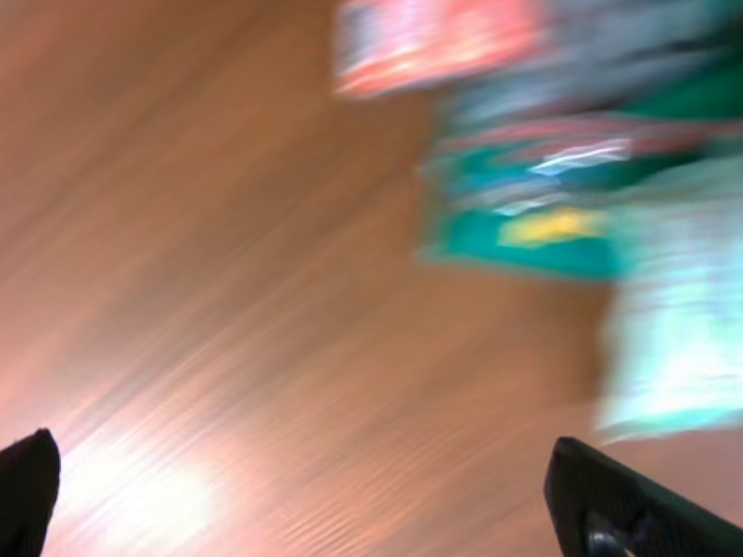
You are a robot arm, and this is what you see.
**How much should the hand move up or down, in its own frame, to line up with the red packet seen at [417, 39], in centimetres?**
7.4 up

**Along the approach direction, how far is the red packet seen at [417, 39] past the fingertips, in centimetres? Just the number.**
20.2

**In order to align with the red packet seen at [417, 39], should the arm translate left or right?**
right

